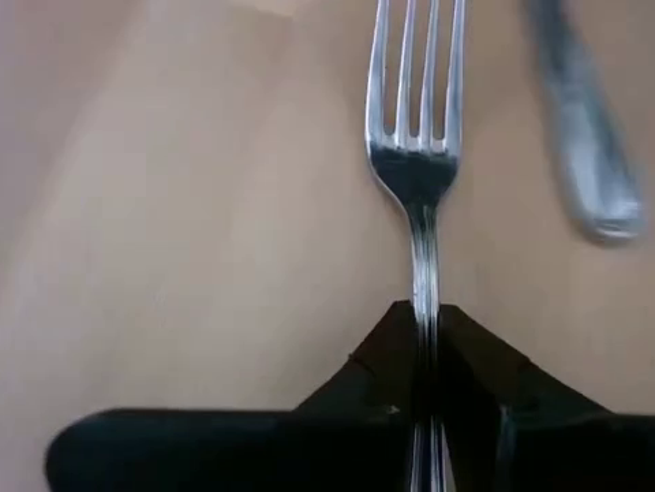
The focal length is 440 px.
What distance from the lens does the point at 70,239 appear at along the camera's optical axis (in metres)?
0.116

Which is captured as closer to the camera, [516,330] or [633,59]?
[516,330]

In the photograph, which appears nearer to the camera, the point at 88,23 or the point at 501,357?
the point at 501,357

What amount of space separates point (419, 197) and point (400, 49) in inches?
2.00

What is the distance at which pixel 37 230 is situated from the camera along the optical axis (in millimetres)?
117

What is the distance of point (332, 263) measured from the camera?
114 millimetres

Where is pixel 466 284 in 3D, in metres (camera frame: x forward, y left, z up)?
(0.112, -0.036, -0.010)

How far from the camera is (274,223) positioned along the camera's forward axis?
0.117m

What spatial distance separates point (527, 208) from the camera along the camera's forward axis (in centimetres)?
11.8

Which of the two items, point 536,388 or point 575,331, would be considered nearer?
point 536,388

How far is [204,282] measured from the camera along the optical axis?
11.2 cm

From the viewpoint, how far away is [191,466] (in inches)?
1.43

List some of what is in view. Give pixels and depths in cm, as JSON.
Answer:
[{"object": "fork", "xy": [415, 171], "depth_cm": 11.7}]

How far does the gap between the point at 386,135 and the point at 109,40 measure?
0.086m

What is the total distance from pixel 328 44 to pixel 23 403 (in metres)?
0.122

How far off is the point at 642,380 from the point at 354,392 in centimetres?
8.7

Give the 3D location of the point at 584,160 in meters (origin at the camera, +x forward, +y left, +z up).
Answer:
(0.120, -0.074, 0.025)

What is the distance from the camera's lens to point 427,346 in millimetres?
92
